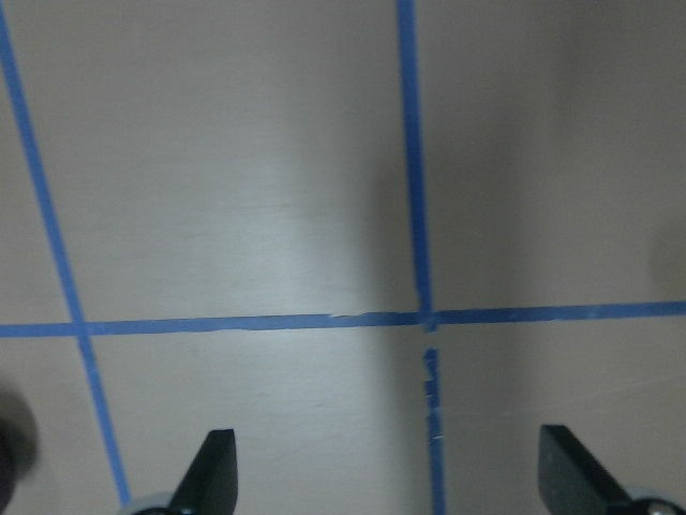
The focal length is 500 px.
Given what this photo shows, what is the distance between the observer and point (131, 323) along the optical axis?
0.341m

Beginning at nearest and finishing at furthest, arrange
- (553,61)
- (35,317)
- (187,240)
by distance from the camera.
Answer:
(553,61) < (187,240) < (35,317)

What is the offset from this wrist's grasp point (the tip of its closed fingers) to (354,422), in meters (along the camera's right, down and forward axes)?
(-0.007, 0.057, 0.191)

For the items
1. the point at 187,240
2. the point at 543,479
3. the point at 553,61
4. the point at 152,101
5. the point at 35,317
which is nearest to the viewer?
the point at 543,479

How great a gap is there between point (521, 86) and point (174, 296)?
0.253m

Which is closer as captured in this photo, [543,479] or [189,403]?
[543,479]

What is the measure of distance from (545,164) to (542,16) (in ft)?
0.264

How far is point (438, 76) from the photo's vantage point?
0.283 metres

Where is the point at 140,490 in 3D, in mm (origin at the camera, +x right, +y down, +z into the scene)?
(-158, 178, 382)

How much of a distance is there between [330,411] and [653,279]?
0.226m

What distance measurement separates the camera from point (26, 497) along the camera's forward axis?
0.392 metres

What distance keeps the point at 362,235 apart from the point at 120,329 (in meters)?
0.181

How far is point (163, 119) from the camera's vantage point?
300 millimetres

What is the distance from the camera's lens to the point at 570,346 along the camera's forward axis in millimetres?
323

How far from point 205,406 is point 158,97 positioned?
0.691ft

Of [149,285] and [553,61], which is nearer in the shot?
[553,61]

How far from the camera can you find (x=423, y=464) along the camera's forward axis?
0.357 meters

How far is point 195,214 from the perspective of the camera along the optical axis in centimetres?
31.6

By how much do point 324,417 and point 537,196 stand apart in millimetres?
205

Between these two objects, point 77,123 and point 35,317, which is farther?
point 35,317

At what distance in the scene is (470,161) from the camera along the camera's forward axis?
29.5cm

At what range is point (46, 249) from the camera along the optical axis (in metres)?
0.329

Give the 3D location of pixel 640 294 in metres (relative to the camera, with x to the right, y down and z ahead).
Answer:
(0.184, 0.022, 0.310)

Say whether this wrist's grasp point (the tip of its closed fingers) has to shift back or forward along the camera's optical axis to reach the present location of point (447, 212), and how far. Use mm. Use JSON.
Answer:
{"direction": "forward", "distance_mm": 145}

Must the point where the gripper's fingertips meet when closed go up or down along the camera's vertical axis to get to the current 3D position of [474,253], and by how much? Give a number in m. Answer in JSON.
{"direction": "up", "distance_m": 0.061}

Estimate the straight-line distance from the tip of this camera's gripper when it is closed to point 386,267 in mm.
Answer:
166

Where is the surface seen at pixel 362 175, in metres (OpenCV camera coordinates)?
(0.010, -0.051, 0.302)
